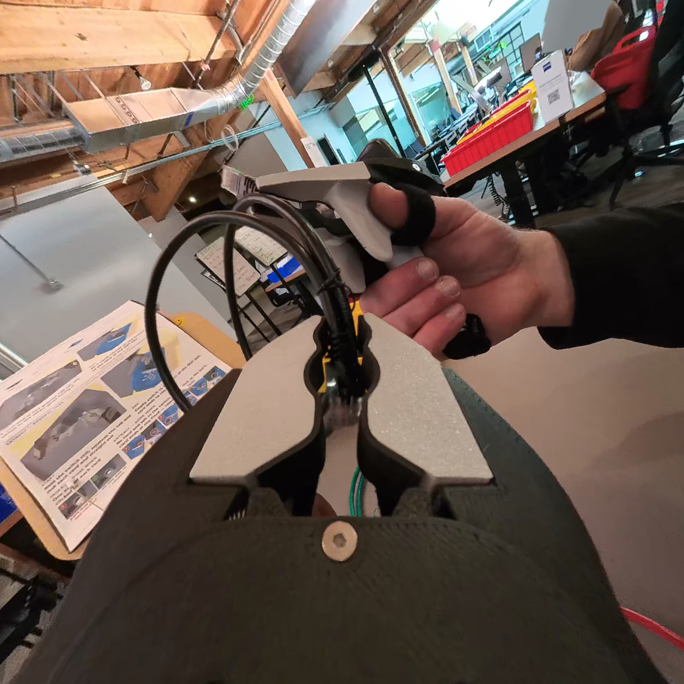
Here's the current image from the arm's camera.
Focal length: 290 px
Operator: Does the surface at 315,44 appear closer to the camera than the surface at 453,471 in this picture? True or false?
Robot: false
Operator: I want to know how far the surface at 32,140 is from the camera. (in feet)
Robot: 7.7
Operator: How far away from the viewer does the surface at 6,256 sit, in feet?
Robot: 10.6
Operator: From the camera's point of view, which is nearer: the surface at 32,275 or the surface at 115,109?
Robot: surface at 115,109
Operator: Estimate the distance that separates the surface at 32,275 and the surface at 286,50. (in feet)
Robot: 13.9
Operator: the depth at the surface at 286,50, in feet?
Robot: 12.5
Operator: How far is it from the surface at 6,256 over to the surface at 32,140, in feet?
Robot: 5.5
